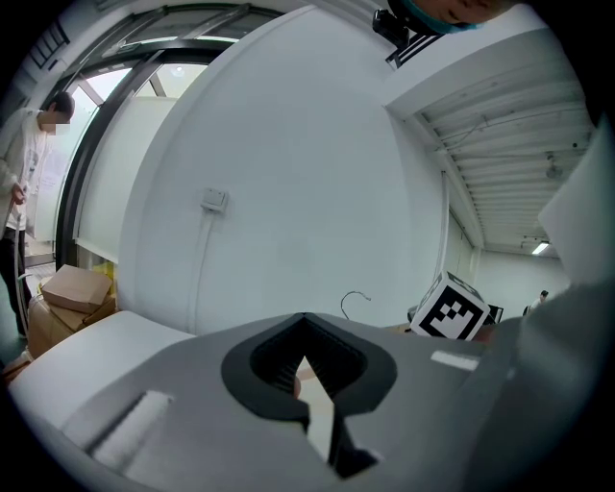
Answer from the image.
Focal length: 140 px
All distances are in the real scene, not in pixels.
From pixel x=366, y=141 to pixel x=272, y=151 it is 59 cm.
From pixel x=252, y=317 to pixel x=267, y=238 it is 35 cm.
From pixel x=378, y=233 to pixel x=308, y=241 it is 44 cm.
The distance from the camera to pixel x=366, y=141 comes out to 74 cm.
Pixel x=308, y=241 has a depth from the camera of 65 cm.
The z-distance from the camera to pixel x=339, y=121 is 66 cm.
